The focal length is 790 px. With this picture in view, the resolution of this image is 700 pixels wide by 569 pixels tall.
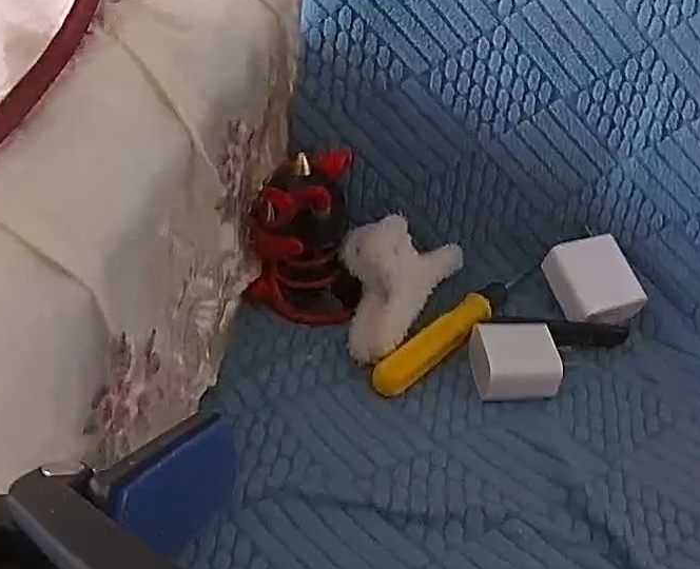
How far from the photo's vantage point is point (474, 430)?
1.368ft

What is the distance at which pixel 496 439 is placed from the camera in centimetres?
41.2

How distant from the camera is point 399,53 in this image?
0.461 meters

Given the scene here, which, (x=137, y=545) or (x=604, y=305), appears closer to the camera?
(x=137, y=545)

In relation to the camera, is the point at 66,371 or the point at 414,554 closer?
the point at 66,371

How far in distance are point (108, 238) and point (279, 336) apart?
0.545 feet

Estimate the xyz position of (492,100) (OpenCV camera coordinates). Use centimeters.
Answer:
(8.6, -11.2, 46.9)

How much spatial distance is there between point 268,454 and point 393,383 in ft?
0.265

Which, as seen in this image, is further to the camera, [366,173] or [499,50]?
[366,173]

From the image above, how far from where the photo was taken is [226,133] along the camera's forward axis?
42.5cm

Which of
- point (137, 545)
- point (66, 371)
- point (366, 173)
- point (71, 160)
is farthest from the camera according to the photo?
point (366, 173)

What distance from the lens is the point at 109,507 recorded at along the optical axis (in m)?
0.104

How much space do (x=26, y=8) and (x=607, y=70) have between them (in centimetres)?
33.0

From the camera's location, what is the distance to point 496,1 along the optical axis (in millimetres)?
434

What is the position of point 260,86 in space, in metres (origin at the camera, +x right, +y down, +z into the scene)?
(-0.055, -0.117, 0.463)

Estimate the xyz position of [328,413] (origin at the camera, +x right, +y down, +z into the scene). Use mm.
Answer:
(-12, 68, 418)

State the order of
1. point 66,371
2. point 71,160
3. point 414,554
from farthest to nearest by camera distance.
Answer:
1. point 414,554
2. point 71,160
3. point 66,371

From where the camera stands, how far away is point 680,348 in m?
0.469

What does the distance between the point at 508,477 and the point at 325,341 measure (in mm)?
134

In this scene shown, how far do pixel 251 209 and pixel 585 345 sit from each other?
0.219 metres

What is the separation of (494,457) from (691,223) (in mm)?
216

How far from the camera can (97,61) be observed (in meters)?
0.361

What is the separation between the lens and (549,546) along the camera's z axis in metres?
0.356
